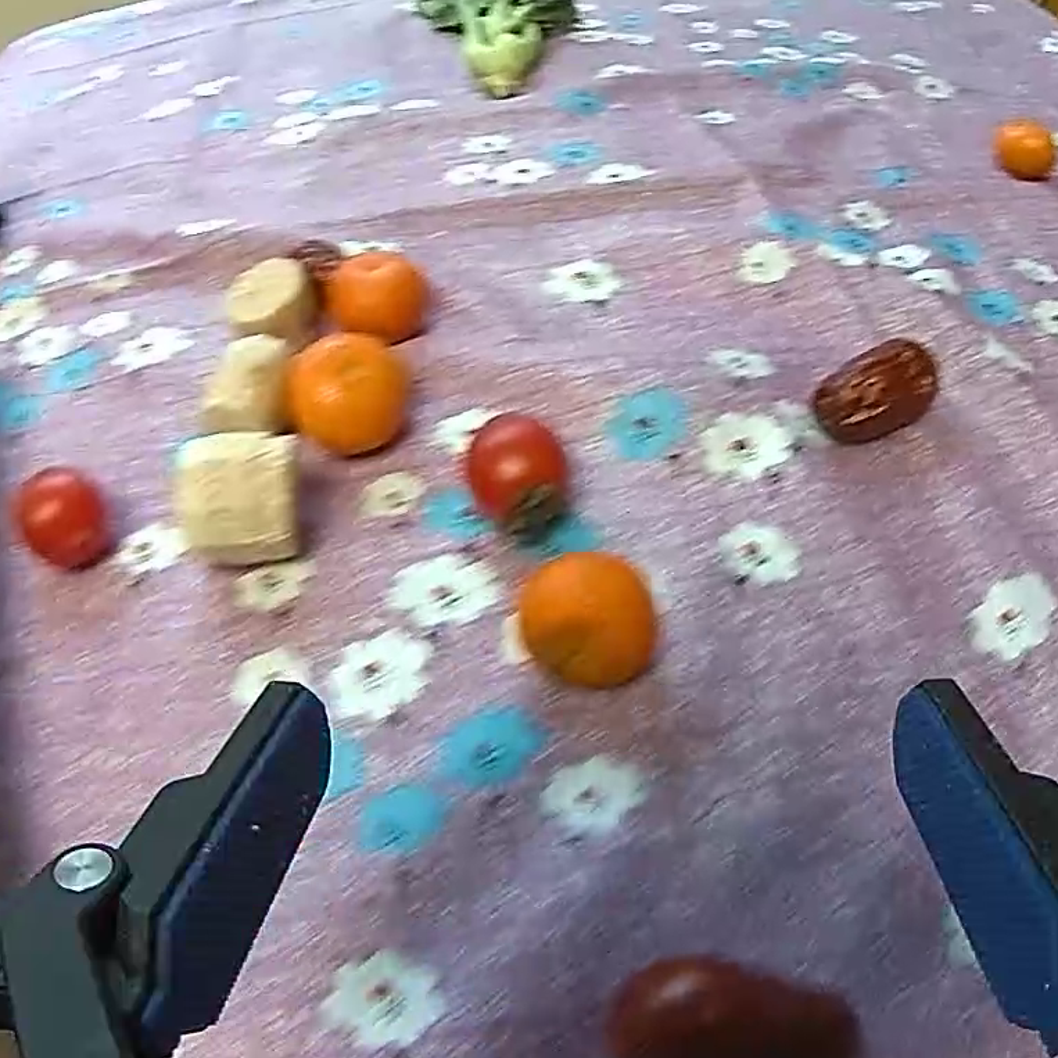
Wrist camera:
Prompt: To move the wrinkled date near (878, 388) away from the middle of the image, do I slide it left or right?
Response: right

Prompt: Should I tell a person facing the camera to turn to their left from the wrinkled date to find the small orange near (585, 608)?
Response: no

